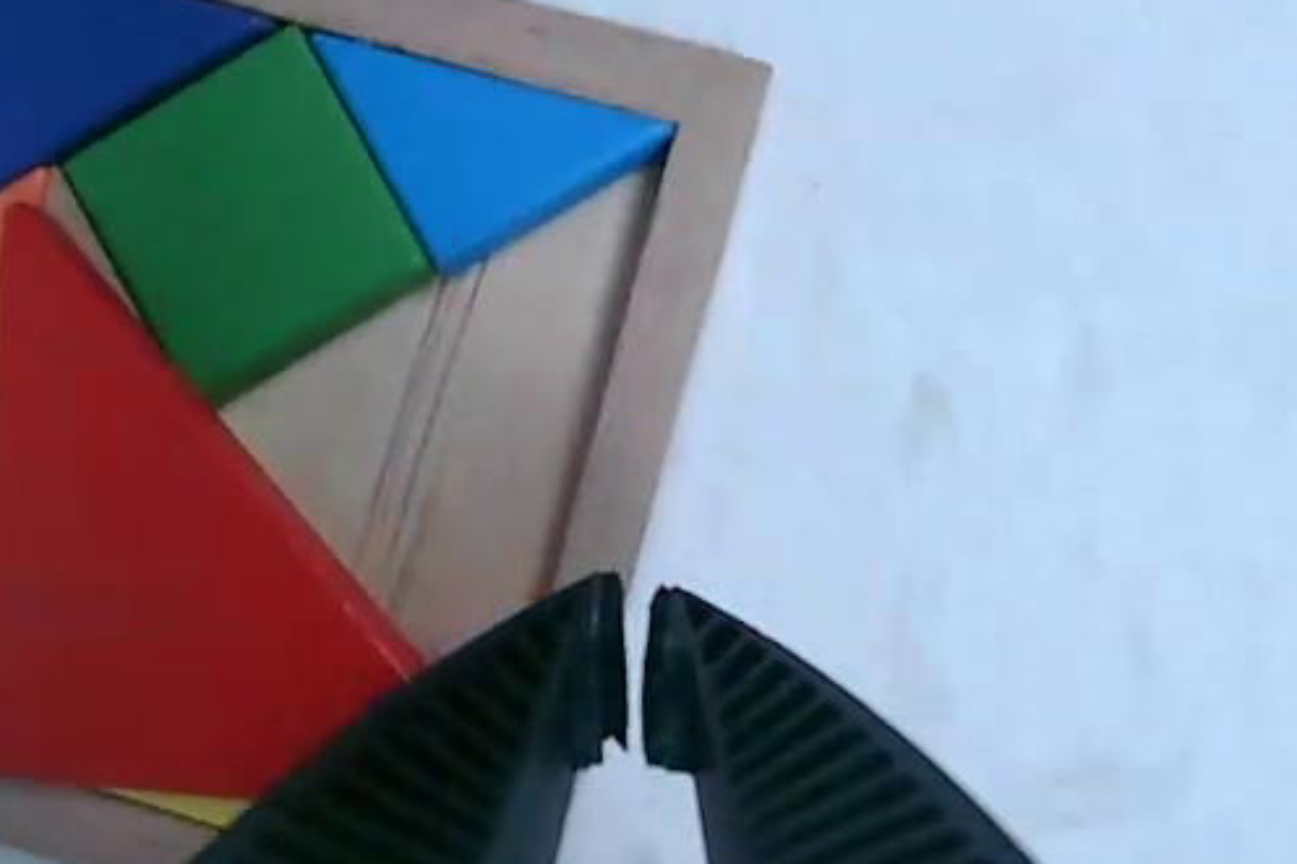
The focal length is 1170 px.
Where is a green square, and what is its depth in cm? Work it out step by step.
Pixel: (251, 225)
Edges: (175, 94), (323, 339)
Size in the image = √((323 − 175)² + (339 − 94)²) = 286 px
Physical size ≈ 3.8 cm
Depth = focal length × physical size / size in the image = 1170 × 3.8 / 286 = 15.5 cm
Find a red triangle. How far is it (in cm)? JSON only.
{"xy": [176, 640], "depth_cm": 15.1}
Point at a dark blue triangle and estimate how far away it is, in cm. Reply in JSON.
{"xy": [24, 53], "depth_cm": 15.6}
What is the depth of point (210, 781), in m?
0.151
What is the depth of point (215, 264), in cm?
15.2
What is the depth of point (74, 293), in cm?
15.2
